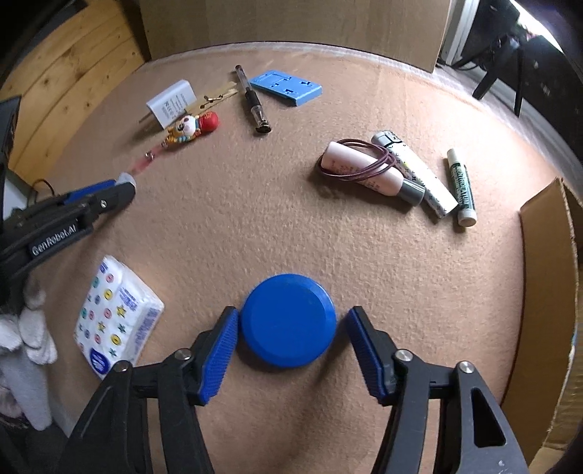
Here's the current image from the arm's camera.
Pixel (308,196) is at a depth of 147 mm.
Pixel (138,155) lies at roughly 176 mm from the camera.
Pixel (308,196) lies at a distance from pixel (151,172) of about 144 mm.
